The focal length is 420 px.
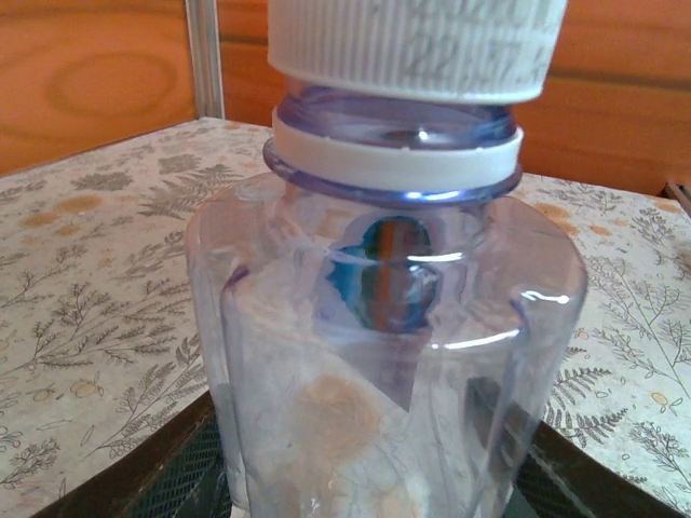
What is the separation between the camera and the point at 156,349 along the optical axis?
247 mm

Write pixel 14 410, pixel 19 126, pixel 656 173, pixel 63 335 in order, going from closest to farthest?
pixel 14 410 → pixel 63 335 → pixel 19 126 → pixel 656 173

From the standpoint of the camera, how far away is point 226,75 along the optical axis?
28.57 inches

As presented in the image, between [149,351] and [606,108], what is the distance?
1.974 ft

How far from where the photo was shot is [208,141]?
600 millimetres

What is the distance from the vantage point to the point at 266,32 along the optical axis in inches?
27.62

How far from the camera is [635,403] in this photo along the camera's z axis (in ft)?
0.767

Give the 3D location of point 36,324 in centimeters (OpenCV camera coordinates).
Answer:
(-19.1, 4.1, 25.7)

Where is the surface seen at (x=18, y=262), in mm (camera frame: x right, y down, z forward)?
(-246, 3, 313)

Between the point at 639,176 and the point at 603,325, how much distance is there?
389 millimetres

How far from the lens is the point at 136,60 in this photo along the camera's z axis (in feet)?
2.044

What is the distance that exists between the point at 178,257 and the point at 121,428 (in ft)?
0.521

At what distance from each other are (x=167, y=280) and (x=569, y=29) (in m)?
0.554

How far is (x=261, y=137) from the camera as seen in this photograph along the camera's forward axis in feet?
2.077

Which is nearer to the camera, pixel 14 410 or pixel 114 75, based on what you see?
pixel 14 410

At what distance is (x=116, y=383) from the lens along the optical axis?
0.222 metres

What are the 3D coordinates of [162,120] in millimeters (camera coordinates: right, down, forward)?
(-306, -230, 697)

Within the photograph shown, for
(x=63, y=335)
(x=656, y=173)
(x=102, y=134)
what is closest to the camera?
(x=63, y=335)

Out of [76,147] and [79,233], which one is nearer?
[79,233]

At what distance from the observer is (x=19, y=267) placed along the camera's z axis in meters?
0.309

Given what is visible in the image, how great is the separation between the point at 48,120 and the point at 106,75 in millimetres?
108

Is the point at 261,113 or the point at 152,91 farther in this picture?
the point at 261,113

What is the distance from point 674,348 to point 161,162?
53.8 cm
